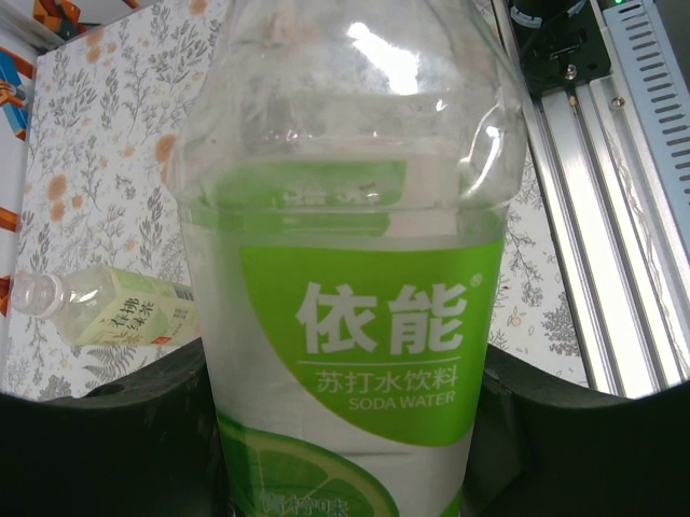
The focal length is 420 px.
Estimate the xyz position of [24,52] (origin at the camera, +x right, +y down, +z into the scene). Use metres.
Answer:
(-0.557, -0.365, 0.737)

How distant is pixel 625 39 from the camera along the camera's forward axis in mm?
388

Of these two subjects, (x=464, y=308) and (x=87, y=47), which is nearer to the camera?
(x=464, y=308)

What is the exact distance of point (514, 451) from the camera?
0.227 feet

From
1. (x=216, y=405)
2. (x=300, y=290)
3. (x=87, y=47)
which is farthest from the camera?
(x=87, y=47)

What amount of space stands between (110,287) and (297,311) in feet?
0.97

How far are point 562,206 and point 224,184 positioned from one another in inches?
15.10

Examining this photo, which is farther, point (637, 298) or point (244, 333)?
point (637, 298)

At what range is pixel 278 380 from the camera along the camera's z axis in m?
0.07

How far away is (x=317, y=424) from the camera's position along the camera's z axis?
71 mm

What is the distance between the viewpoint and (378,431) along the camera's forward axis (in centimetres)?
7.2

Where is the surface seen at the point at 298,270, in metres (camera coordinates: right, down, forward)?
(-0.006, 0.002, 0.060)

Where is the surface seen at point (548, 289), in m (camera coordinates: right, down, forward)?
(0.180, 0.026, 0.365)

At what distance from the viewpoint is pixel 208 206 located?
6.3 centimetres

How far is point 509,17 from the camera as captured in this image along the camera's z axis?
1.402 ft

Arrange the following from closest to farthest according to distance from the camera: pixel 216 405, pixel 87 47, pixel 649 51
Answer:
pixel 216 405, pixel 649 51, pixel 87 47

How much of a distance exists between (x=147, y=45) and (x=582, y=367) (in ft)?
2.28

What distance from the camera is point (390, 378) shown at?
0.07 meters

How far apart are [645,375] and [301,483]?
0.35m

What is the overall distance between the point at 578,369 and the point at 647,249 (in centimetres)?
11.5

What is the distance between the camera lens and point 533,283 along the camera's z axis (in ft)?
1.21

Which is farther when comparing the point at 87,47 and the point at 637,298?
the point at 87,47
